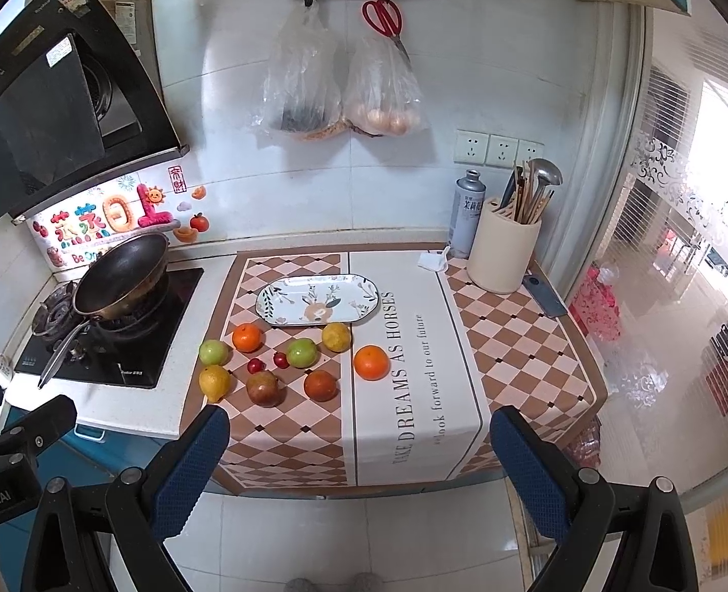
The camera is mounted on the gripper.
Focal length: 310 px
[INFO] camera depth of the smartphone located at <545, 294>: 73.9 centimeters.
[INFO] distance the empty oval floral plate located at <318, 299> to the spot at <425, 378>: 30.5 centimeters.
[INFO] the empty oval floral plate located at <318, 299> distance to camera: 72.2 centimeters.
[INFO] the spot at <425, 80> depth: 59.4 centimeters.
[INFO] the spot at <434, 129> z-depth: 68.5 centimeters.
[INFO] the spot at <434, 129> to the spot at <402, 437> dist: 68.4 centimeters.
[INFO] the spot at <344, 337> z distance from camera: 60.4 centimeters.
[INFO] point-to-point distance the spot at <339, 305>–the smartphone located at <545, 294>: 53.7 centimeters.
